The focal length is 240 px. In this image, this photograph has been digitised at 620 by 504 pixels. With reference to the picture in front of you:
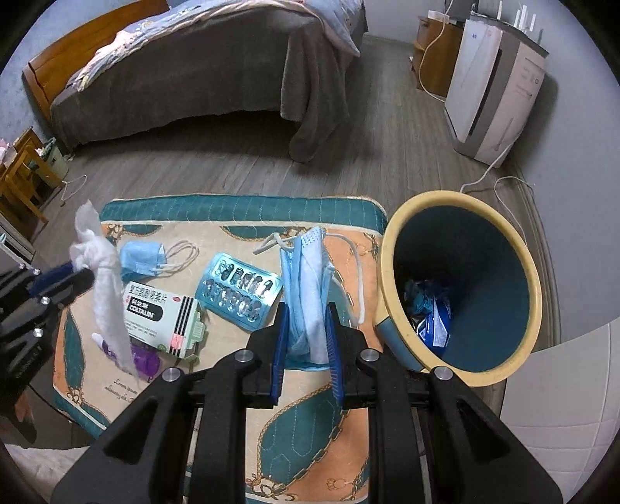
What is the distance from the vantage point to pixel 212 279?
26.8 cm

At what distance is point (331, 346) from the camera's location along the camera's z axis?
0.292 feet

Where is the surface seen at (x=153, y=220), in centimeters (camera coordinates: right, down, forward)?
(-24.0, -5.1, 31.6)

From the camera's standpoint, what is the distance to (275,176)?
679 mm

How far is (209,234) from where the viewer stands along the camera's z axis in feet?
0.989

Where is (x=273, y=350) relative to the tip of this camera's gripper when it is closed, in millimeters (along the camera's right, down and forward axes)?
(-13, -1, -46)

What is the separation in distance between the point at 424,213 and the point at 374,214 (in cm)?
7.2

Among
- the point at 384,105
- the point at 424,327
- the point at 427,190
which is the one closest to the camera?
the point at 424,327

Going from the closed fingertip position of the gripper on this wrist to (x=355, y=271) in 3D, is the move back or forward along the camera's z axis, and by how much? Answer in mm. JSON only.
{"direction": "forward", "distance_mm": 137}

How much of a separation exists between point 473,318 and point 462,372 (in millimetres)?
228

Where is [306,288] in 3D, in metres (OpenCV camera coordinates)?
(0.000, 0.019, 0.130)

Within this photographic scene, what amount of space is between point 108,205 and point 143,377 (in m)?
0.343

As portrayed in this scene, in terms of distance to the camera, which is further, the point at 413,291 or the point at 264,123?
the point at 264,123

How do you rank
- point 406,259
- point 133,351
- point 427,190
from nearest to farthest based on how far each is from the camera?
point 133,351 < point 406,259 < point 427,190

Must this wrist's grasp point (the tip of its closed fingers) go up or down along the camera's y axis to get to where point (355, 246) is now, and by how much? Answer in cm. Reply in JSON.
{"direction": "up", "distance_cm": 4.5}

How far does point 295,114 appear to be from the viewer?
571 millimetres

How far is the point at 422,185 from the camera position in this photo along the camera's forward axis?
655mm

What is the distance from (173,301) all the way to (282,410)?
17.1 centimetres

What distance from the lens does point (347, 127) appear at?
0.804 metres

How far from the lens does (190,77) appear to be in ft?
1.807

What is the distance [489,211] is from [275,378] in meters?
0.364

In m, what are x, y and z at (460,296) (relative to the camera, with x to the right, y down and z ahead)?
(0.306, 0.085, 0.398)

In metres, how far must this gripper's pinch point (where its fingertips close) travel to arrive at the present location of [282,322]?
0.030

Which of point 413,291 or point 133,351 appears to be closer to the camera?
point 133,351

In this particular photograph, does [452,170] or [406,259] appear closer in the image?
[406,259]

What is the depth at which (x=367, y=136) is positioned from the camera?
0.775 meters

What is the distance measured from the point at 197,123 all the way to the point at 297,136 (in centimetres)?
56.3
